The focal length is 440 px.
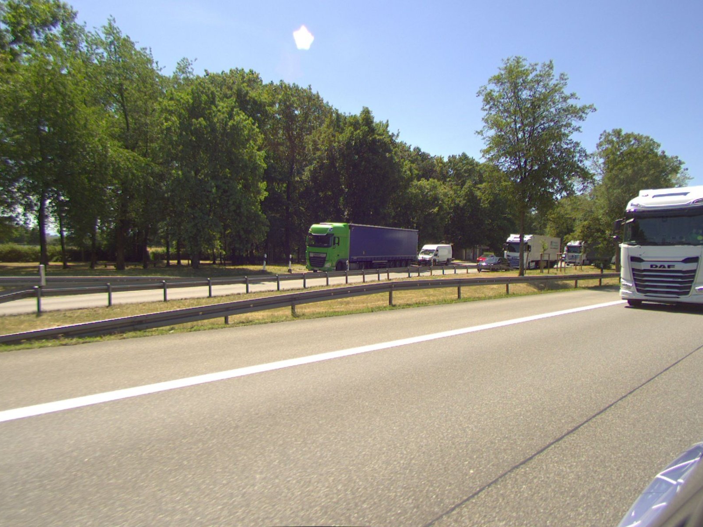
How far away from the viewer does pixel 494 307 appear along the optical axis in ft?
44.6

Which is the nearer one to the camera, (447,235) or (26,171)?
(26,171)

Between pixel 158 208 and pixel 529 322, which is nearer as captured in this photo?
pixel 529 322

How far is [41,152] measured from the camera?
2241 cm

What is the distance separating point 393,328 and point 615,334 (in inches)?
169

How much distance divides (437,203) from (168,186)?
4169 centimetres

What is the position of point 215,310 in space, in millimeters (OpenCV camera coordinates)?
(-3107, 1038, 9736)

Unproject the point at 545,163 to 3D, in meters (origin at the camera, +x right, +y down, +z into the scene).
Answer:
(12.33, -6.14, 28.73)

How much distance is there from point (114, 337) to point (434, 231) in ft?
191

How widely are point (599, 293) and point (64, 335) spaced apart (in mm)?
19814

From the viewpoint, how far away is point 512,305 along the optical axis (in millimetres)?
14044

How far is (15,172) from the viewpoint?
69.5 ft

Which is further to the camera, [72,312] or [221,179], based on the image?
[221,179]

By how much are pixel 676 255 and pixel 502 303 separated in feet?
17.0

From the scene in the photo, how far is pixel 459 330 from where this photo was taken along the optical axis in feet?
31.5

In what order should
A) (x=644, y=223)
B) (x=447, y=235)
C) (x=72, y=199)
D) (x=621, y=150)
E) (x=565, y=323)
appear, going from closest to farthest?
(x=565, y=323) < (x=644, y=223) < (x=72, y=199) < (x=621, y=150) < (x=447, y=235)

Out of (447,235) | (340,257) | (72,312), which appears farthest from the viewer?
(447,235)

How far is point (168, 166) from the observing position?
95.5 ft

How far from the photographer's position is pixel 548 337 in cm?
852

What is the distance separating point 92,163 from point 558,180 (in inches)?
1107

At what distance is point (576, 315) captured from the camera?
1173cm

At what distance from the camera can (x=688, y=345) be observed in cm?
798

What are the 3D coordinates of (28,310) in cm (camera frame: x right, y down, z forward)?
(-874, 123, 1122)
